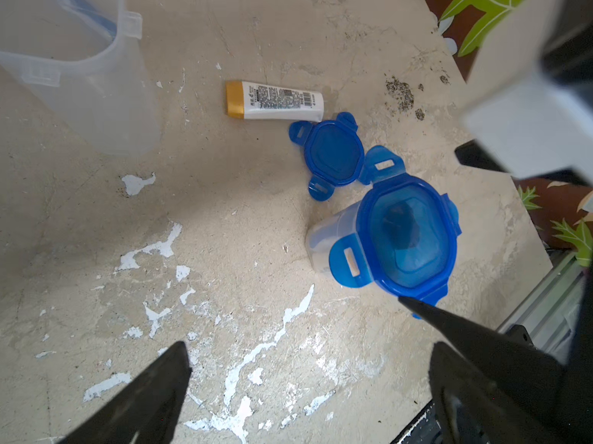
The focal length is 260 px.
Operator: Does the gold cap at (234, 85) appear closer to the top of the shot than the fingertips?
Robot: Yes.
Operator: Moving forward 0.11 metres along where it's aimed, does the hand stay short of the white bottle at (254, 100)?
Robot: Yes.
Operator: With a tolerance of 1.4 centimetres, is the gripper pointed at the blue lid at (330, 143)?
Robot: No.
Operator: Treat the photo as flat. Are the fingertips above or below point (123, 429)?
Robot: Above.
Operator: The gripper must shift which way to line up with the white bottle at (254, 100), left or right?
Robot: left
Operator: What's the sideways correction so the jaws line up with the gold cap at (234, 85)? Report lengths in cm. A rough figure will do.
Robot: 9 to the left
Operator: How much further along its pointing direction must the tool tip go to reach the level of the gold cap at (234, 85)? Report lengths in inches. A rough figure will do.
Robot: 10
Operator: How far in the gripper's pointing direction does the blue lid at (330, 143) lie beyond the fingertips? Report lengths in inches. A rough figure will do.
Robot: 11
